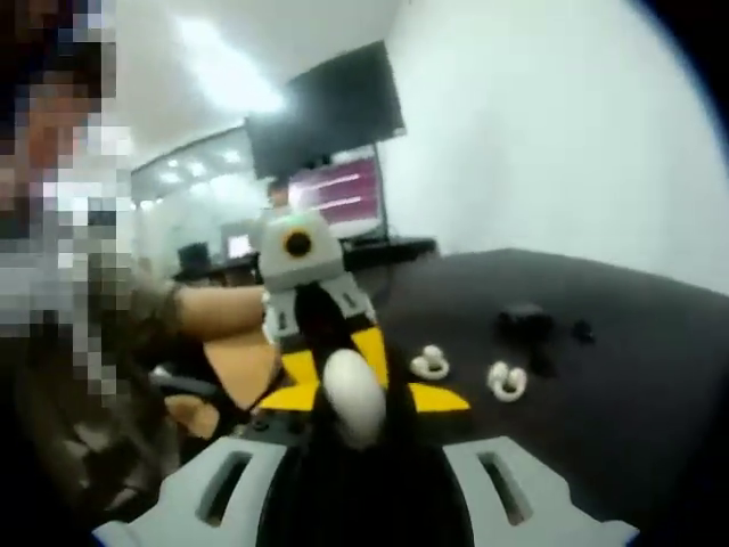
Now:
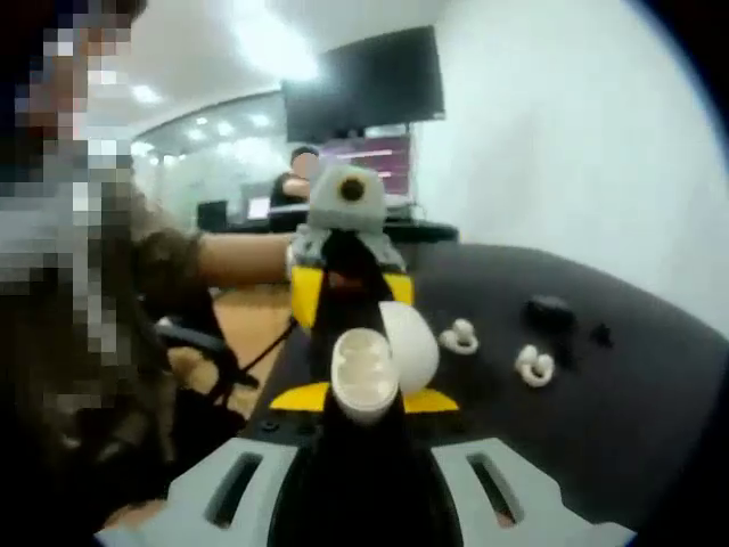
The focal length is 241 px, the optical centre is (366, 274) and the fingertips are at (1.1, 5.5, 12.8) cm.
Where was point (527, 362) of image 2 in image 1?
[498, 378]
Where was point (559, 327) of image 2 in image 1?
[532, 336]
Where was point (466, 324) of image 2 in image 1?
[435, 349]
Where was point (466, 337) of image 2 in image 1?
[436, 362]
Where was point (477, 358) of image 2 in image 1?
[449, 380]
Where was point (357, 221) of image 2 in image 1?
[313, 273]
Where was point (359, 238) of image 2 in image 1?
[323, 287]
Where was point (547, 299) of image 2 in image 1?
[518, 307]
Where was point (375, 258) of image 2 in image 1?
[340, 308]
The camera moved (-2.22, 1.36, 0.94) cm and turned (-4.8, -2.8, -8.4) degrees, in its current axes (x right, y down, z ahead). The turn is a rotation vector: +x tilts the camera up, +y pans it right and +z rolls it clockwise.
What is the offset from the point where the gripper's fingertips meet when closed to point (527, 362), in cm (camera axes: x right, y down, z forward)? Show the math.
Match in image 1: (498, 378)
Lens distortion: too large to triangulate
Estimated depth ≈ 12.5 cm
Right of the camera ≈ 10.6 cm
Down from the camera ≈ 5.8 cm
Offset = (right, down, depth) - fingertips = (10.6, 5.8, 12.5) - (1.1, 5.5, 12.8) = (9.5, 0.3, -0.3) cm
Would the fingertips close on that exact spot? no
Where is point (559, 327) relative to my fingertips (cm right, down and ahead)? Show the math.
Match in image 1: (532, 336)
Lens distortion: too large to triangulate
Estimated depth ≈ 17.0 cm
Right of the camera ≈ 18.4 cm
Down from the camera ≈ 5.0 cm
Offset = (right, down, depth) - fingertips = (18.4, 5.0, 17.0) - (1.1, 5.5, 12.8) = (17.3, -0.5, 4.2) cm
Would the fingertips close on that exact spot? no
